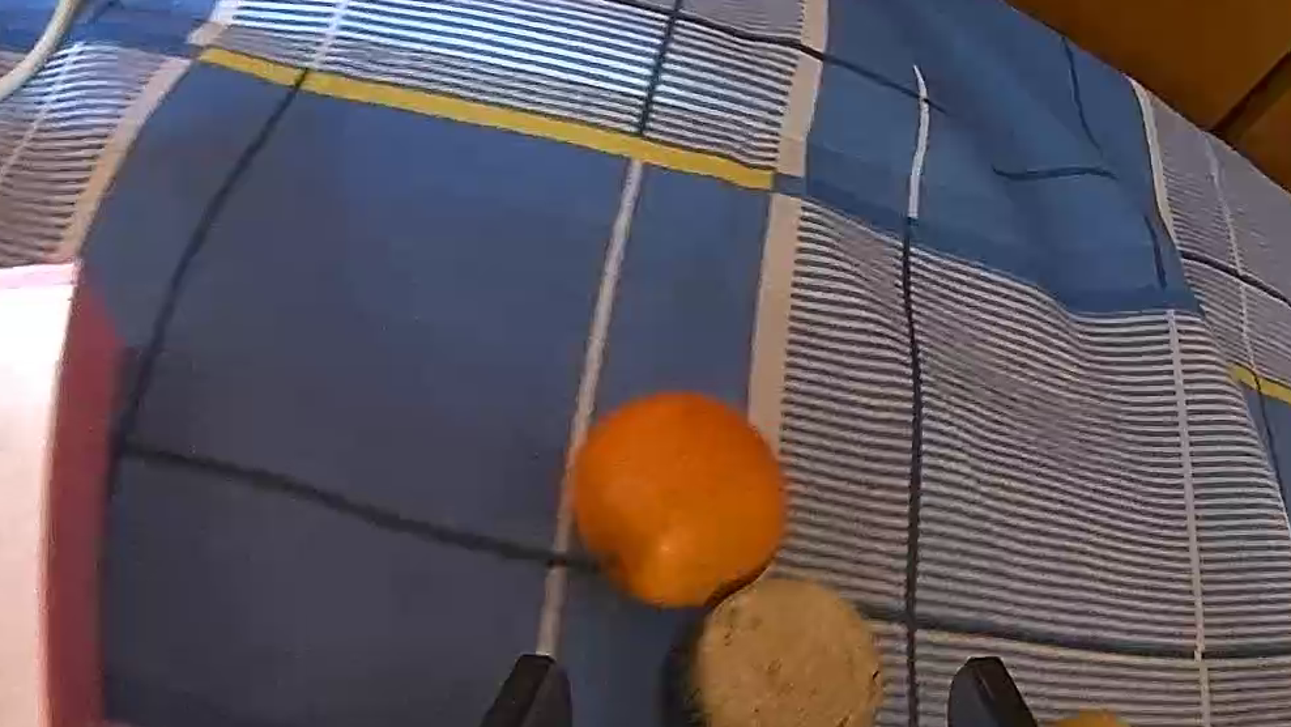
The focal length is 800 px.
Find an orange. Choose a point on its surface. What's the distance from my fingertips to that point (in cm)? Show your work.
Where the fingertips would meet: at (757, 665), depth ≈ 13.1 cm
Orange: at (674, 483), depth ≈ 13.3 cm
Forward = object depth - fingertip depth = 13.3 - 13.1 = 0.2 cm
Right of the fingertips ≈ -1.4 cm
Down from the fingertips ≈ -3.0 cm
Total distance = √(forward² + right² + down²) = √(0.2² + (-1.4)² + (-3.0)²) = 3.3 cm
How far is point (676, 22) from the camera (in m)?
0.207
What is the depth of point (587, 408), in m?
0.167
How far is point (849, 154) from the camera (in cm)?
21.6
